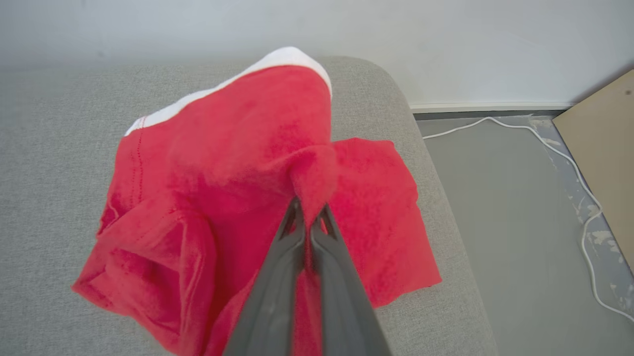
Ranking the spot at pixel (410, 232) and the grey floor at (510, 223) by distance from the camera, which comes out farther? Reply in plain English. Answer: The grey floor at (510, 223) is further.
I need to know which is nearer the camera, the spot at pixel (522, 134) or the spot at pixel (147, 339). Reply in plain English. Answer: The spot at pixel (147, 339) is nearer.
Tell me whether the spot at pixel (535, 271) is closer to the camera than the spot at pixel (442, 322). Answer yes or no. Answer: no
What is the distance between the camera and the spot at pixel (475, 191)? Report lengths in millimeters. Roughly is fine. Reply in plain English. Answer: About 631 mm from the camera.
